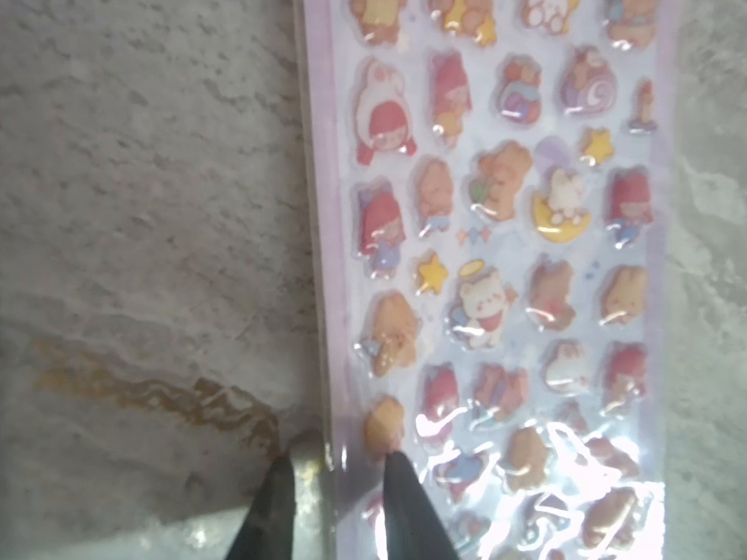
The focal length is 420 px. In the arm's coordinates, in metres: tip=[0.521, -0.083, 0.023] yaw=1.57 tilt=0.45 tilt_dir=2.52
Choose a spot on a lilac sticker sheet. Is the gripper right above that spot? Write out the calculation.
Lilac sticker sheet: pixel (496, 178)
Going straight down, the gripper lands at: (335, 463)
Gap right in the image ≈ 0.039 m
Gap up in the image ≈ 0.063 m
Image right, in the arm's axes = (cos(yaw), sin(yaw)) = (cos(1.57), sin(1.57)) = (0.001, 1.000)
Image up, in the arm's axes = (-sin(yaw), cos(yaw)) = (-1.000, 0.001)
Move = gap right * image right + gap up * image up = 0.039 * (0.001, 1.000) + 0.063 * (-1.000, 0.001) = (-0.063, 0.039) m
New position = tip + move = (0.521, -0.083) + (-0.063, 0.039) = (0.458, -0.044) m
Length of the move = sqrt((-0.063)^2 + 0.039^2) = 0.074 m
Lined up (within 0.02 m)? 0.074 >= 0.02, so no
